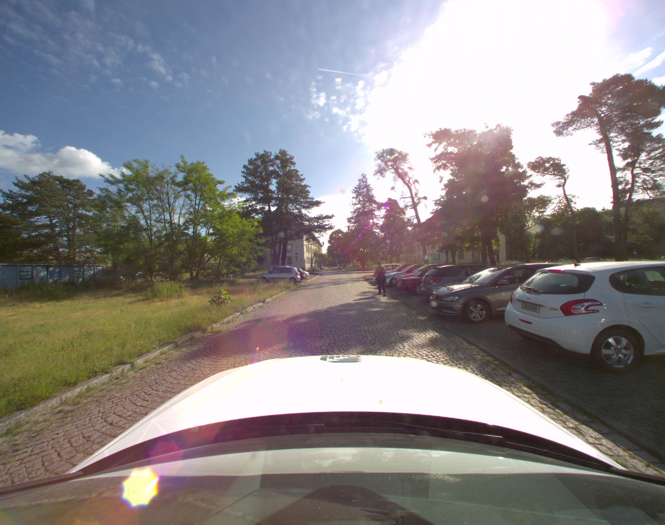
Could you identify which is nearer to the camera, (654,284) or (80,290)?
(654,284)

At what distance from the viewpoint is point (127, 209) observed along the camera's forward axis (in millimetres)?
19116

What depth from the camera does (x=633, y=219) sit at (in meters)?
41.9

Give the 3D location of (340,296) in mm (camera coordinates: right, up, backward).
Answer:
(152, -1643, -11583)

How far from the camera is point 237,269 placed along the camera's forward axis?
2114cm

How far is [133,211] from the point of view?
21.3 metres

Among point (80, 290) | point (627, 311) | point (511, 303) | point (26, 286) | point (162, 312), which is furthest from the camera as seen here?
point (80, 290)

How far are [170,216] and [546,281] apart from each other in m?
22.7

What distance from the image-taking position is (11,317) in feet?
27.4

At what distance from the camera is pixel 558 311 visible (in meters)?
3.77

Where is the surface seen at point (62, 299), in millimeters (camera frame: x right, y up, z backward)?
(-13440, -1831, -12176)

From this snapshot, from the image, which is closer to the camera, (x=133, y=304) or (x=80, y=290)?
(x=133, y=304)

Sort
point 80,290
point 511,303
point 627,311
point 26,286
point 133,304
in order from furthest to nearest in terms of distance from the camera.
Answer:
point 80,290, point 26,286, point 133,304, point 511,303, point 627,311

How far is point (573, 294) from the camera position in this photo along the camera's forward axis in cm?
367

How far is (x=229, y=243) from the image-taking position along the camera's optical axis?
19605 mm

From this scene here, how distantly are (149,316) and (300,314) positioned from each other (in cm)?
423

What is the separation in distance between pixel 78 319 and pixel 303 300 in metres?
7.25

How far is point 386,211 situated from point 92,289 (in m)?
54.0

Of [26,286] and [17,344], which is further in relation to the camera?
[26,286]

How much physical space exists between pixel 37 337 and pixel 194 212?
16.0 m

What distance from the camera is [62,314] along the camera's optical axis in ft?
28.1

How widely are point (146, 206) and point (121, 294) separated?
980 cm

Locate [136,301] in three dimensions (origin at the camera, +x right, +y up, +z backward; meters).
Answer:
(-8.92, -1.79, -11.08)
